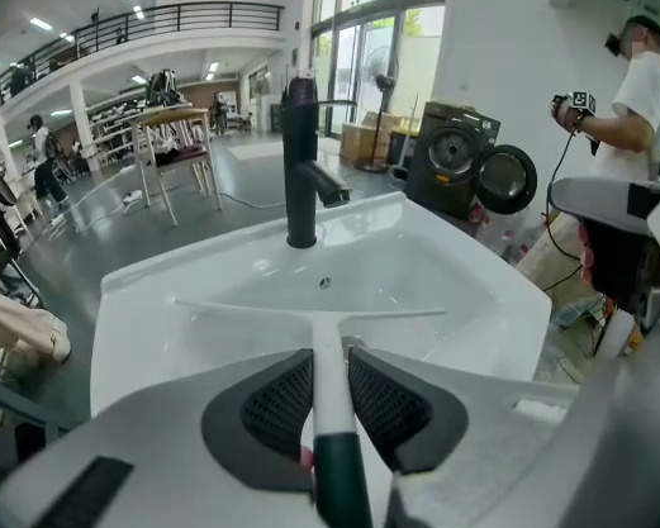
Query: Taking depth into account, what's the distance between the surface at (308,262) and the tap located at (300,166)? Give it in centimeters. No need to be exact. Reply in plain English.
Result: I'd say 14 cm.
Query: Depth reading at the surface at (237,120)? Give it in centimeters. No need to be exact. Reply in plain English.
Result: Maybe 450 cm.
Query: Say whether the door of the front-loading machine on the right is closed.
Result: No, it's open.
Query: What is the distance between the camera and the tap located at (300,166)? Give it in centimeters. No need to be exact. Reply in plain English.
Result: It's 19 cm away.
Query: From this vantage point, how far off is the surface at (308,262)? Give it in centimeters. No need to be exact. Reply in plain English.
Result: 29 cm or so.
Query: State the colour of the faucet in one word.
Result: Black
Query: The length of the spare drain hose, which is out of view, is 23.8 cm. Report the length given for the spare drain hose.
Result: The spare drain hose is 23.8 cm long.
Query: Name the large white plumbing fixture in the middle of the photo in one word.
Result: Sink
